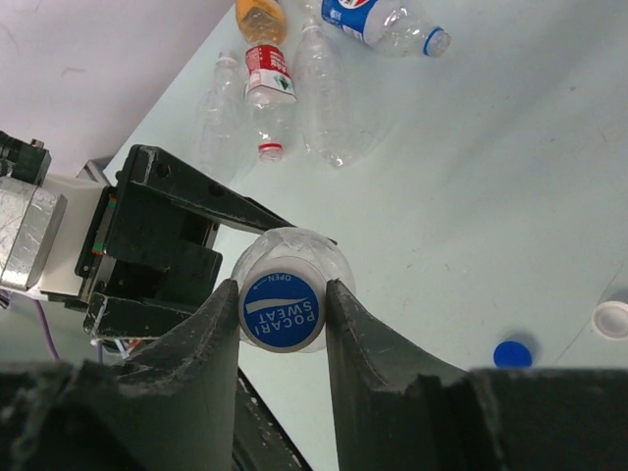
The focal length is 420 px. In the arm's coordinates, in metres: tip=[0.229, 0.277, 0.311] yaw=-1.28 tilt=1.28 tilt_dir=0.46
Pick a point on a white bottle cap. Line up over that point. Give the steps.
White bottle cap: at (283, 289)
Where the gripper would land: (283, 286)
Error right in the image ~ 0.009 m
Error up in the image ~ -0.006 m
Image right, in the arm's axes = (cos(yaw), sin(yaw)) = (cos(-1.28), sin(-1.28)) = (0.287, -0.958)
Image up, in the arm's axes = (-sin(yaw), cos(yaw)) = (0.958, 0.287)
Move = error right * image right + error up * image up = 0.009 * (0.287, -0.958) + (-0.006) * (0.958, 0.287) = (-0.003, -0.010) m
Goal = tip + move = (0.229, 0.277) + (-0.003, -0.010) = (0.226, 0.267) m
Distance to move = sqrt((-0.003)**2 + (-0.010)**2) = 0.010 m
Lined up before moving (within 0.02 m)? 0.010 < 0.02, so yes
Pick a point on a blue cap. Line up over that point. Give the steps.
Blue cap: at (511, 355)
Where the gripper would land: (283, 286)
Error right in the image ~ 0.056 m
Error up in the image ~ -0.008 m
Image right, in the arm's axes = (cos(yaw), sin(yaw)) = (cos(-1.28), sin(-1.28)) = (0.287, -0.958)
Image up, in the arm's axes = (-sin(yaw), cos(yaw)) = (0.958, 0.287)
Move = error right * image right + error up * image up = 0.056 * (0.287, -0.958) + (-0.008) * (0.958, 0.287) = (0.008, -0.056) m
Goal = tip + move = (0.229, 0.277) + (0.008, -0.056) = (0.237, 0.221) m
Distance to move = sqrt(0.008**2 + (-0.056)**2) = 0.057 m
Lined up before moving (within 0.02 m)? 0.057 >= 0.02, so no
